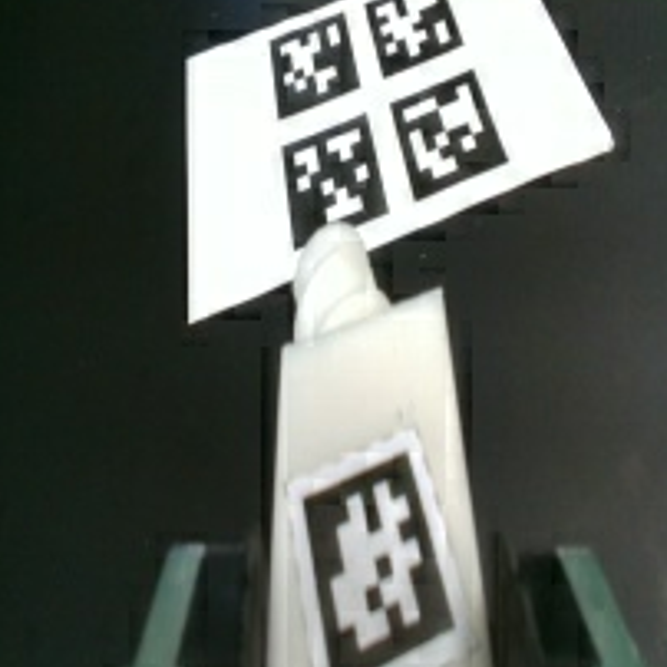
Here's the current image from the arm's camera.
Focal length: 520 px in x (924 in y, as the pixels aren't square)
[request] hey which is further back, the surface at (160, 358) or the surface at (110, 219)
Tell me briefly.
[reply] It would be the surface at (110, 219).
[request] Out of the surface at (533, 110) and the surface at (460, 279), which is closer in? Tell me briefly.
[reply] Pretty sure it's the surface at (460, 279).
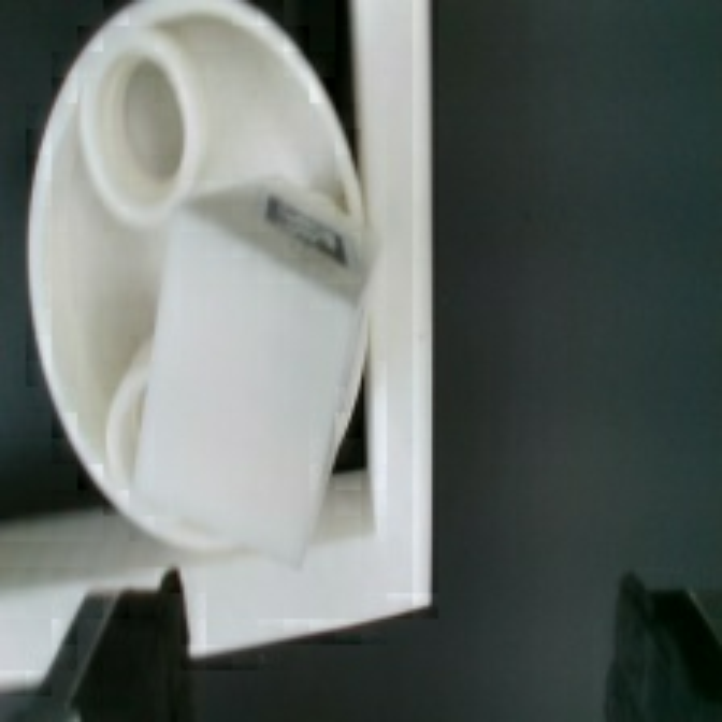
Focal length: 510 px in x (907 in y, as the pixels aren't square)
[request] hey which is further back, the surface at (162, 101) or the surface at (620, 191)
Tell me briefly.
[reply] It would be the surface at (620, 191).
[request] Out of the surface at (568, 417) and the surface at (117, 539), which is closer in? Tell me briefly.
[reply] Pretty sure it's the surface at (117, 539).
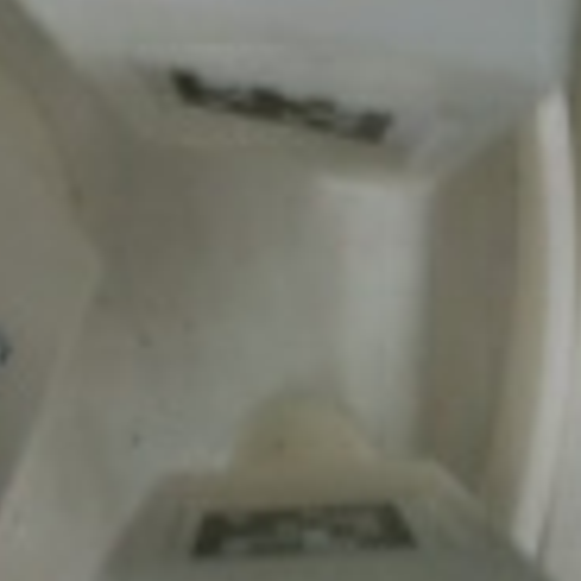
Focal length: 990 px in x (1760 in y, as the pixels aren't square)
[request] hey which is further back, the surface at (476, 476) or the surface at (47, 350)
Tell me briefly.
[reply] It would be the surface at (476, 476).
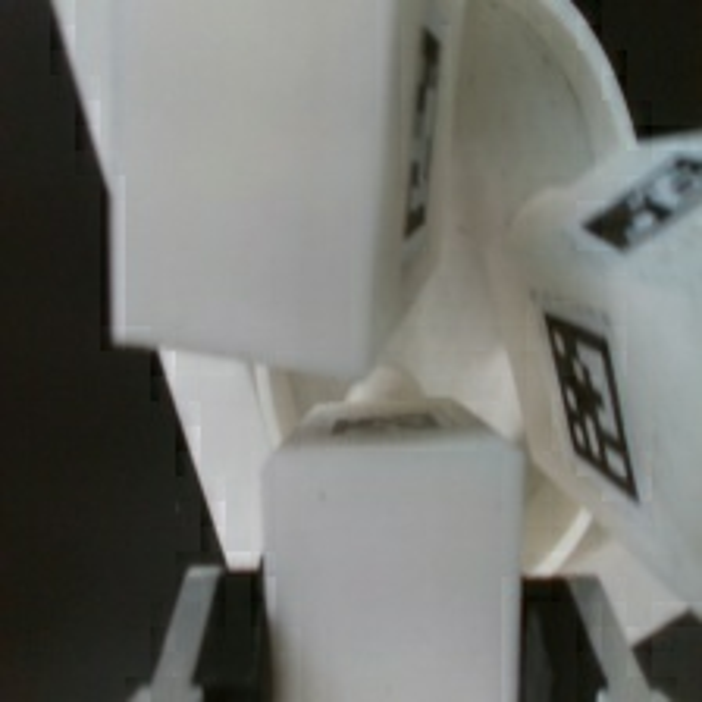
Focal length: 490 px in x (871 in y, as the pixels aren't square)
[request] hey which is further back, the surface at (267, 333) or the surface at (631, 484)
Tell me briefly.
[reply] It would be the surface at (631, 484).
